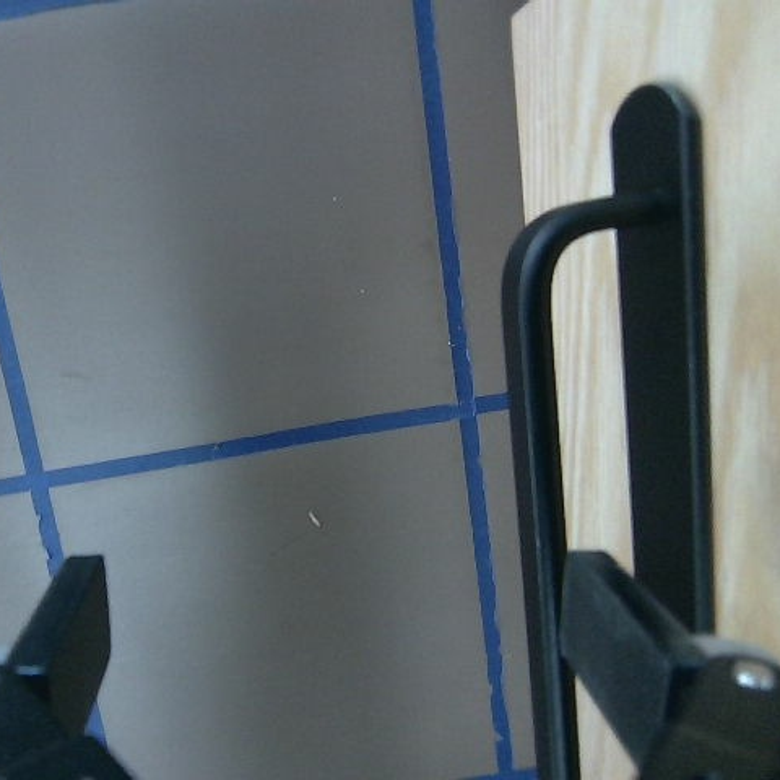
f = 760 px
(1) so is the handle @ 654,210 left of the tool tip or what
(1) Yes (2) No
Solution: 2
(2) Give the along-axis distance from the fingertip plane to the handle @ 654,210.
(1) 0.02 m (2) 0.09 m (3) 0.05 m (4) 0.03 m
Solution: 3
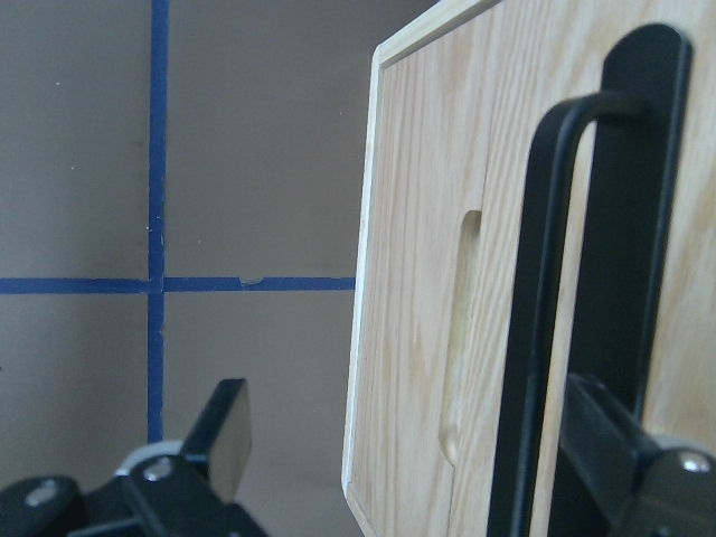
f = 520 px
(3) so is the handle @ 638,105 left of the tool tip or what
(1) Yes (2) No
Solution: 2
